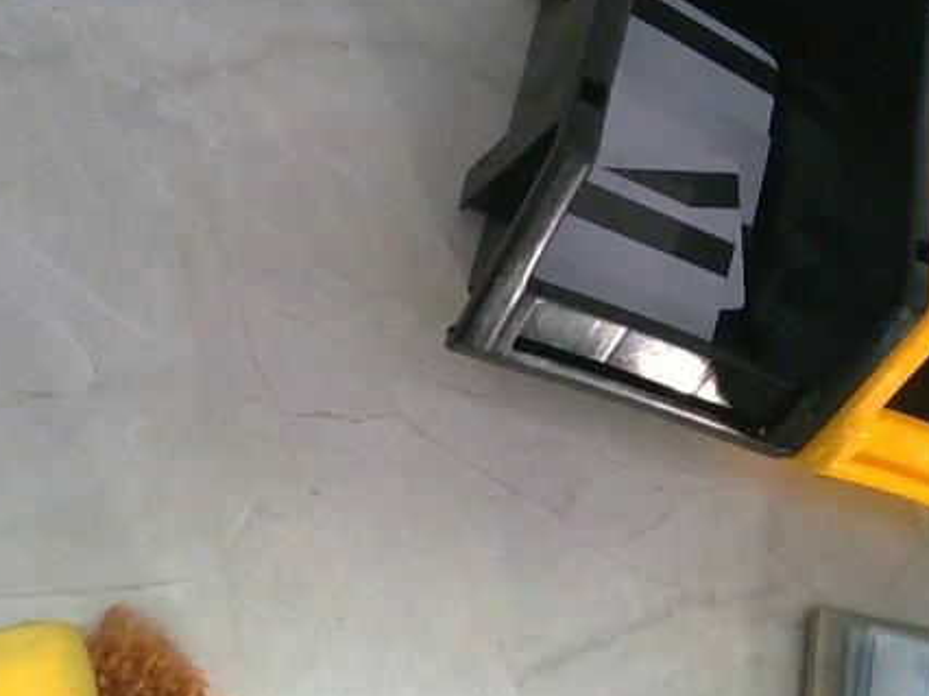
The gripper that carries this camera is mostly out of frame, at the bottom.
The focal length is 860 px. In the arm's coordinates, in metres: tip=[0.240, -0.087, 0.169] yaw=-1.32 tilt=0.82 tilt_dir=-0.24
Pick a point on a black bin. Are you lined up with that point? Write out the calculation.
Black bin: at (557, 142)
Spot straight below the gripper: (254, 604)
Offset right in the image ~ 0.049 m
Offset up in the image ~ 0.106 m
Image right, in the arm's axes = (cos(yaw), sin(yaw)) = (cos(-1.32), sin(-1.32)) = (0.248, -0.969)
Image up, in the arm's axes = (-sin(yaw), cos(yaw)) = (0.969, 0.248)
Move = offset right * image right + offset up * image up = 0.049 * (0.248, -0.969) + 0.106 * (0.969, 0.248) = (0.115, -0.021) m
Goal = tip + move = (0.240, -0.087) + (0.115, -0.021) = (0.355, -0.108) m
Distance to move = sqrt(0.115**2 + (-0.021)**2) = 0.117 m
Lined up (within 0.02 m)? 0.117 >= 0.02, so no
